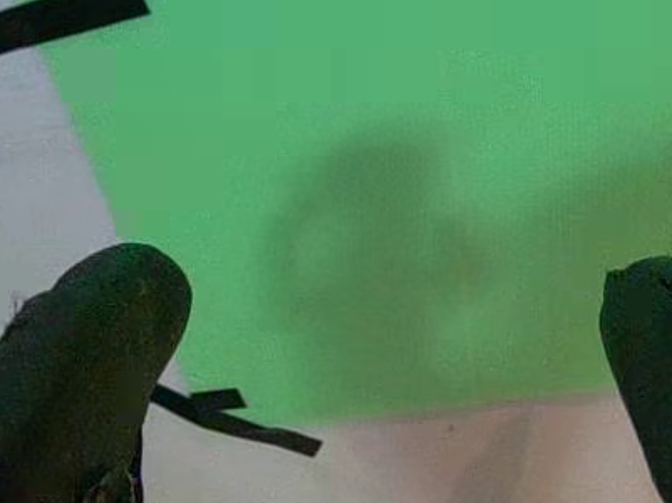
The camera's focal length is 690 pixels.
* **the spot at (290, 158) depth (inches):** 11.7
* **the spot at (527, 482)–the spot at (496, 277) distance (inches):** 6.0
* **the spot at (527, 482) depth (inches):** 16.1
* **the spot at (74, 334) z distance from camera (inches):** 2.9
